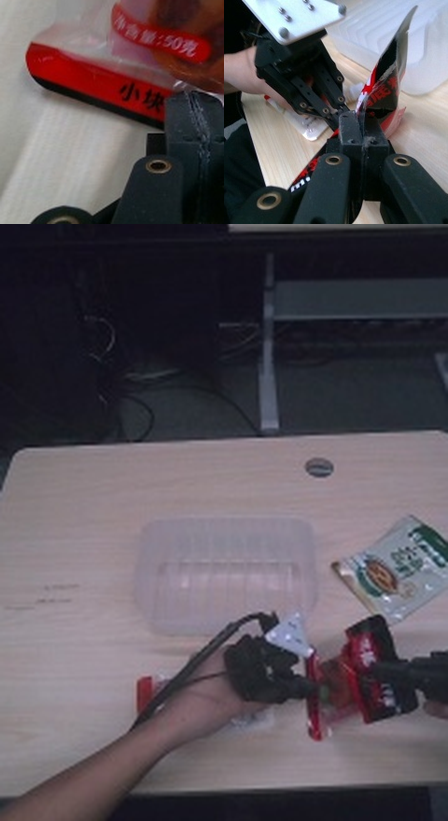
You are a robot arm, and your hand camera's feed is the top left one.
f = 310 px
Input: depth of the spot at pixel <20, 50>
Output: Roughly 12.5 cm
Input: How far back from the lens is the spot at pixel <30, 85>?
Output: Roughly 12.0 cm
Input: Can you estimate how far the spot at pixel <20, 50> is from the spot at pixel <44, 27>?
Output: Roughly 1.3 cm
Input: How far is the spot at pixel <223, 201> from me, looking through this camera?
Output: Roughly 7.1 cm
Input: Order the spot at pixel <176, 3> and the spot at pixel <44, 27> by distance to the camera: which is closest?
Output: The spot at pixel <176, 3>
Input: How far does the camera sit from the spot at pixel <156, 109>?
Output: Roughly 10.6 cm
